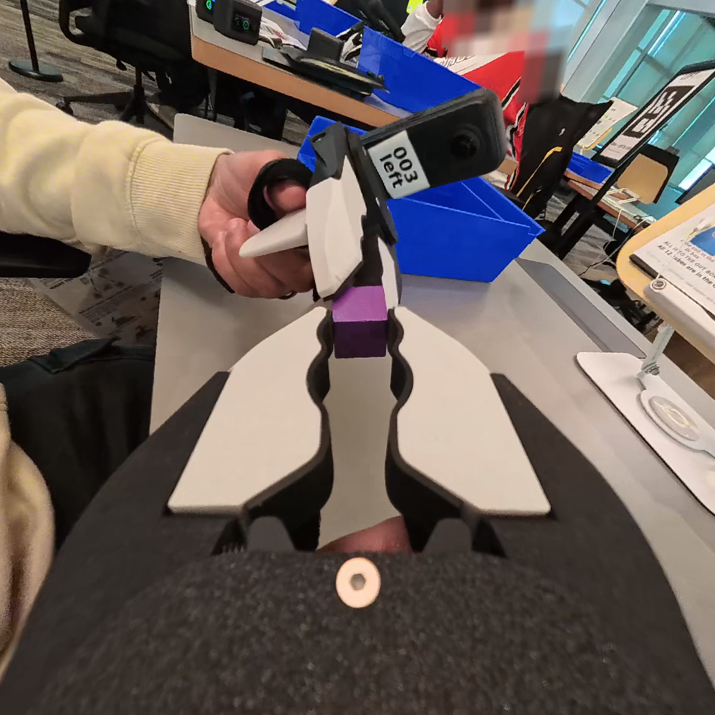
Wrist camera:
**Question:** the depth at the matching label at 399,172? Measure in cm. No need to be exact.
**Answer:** Around 23 centimeters.

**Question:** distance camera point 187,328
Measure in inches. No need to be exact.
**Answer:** Around 11 inches.

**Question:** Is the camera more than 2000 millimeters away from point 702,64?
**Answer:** No.

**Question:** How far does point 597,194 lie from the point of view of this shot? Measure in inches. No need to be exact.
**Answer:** Around 45 inches.

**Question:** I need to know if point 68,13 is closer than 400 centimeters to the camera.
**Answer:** Yes.

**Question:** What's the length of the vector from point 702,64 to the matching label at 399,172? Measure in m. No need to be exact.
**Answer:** Around 1.36 meters.

